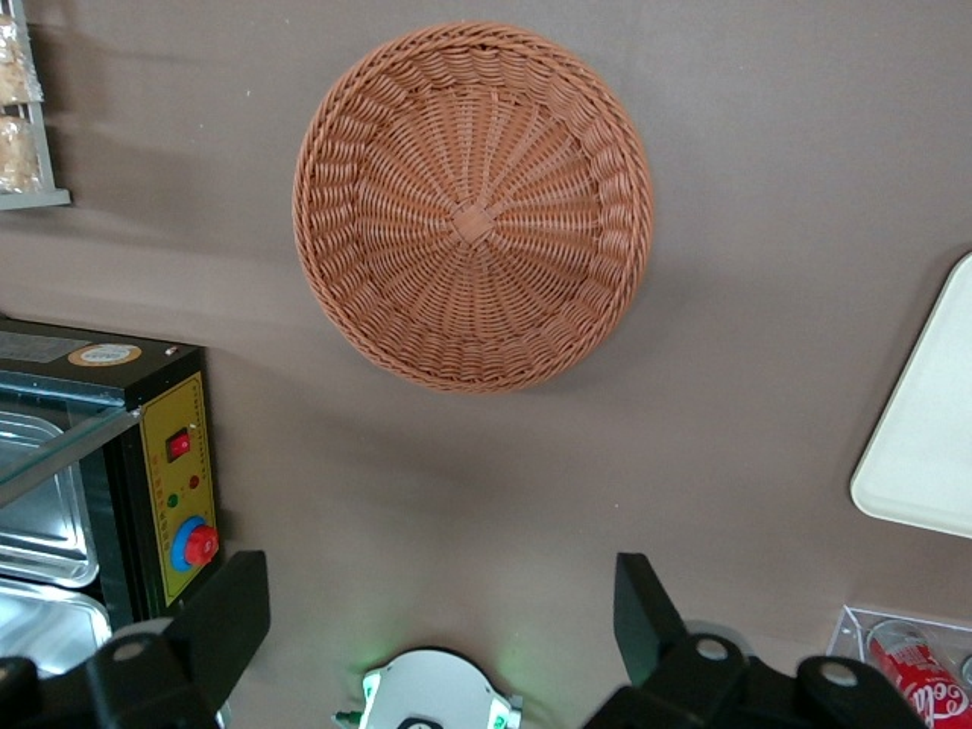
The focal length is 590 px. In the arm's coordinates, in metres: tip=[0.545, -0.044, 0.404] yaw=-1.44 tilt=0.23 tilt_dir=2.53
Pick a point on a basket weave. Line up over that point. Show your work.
Basket weave: pixel (474, 186)
Spot straight below the gripper: (543, 287)
Gap right in the picture ≈ -0.061 m
Gap up in the picture ≈ 0.087 m
Picture right, in the arm's axes = (cos(yaw), sin(yaw)) = (cos(-1.44), sin(-1.44)) = (0.130, -0.991)
Picture up, in the arm's axes = (-sin(yaw), cos(yaw)) = (0.991, 0.130)
Move = gap right × picture right + gap up × picture up = -0.061 × (0.130, -0.991) + 0.087 × (0.991, 0.130) = (0.078, 0.072) m
Goal = tip + move = (0.545, -0.044) + (0.078, 0.072) = (0.623, 0.028) m
Length of the move = √(0.078² + 0.072²) = 0.106 m
Lined up already (within 0.02 m)? 0.106 ≥ 0.02, so no
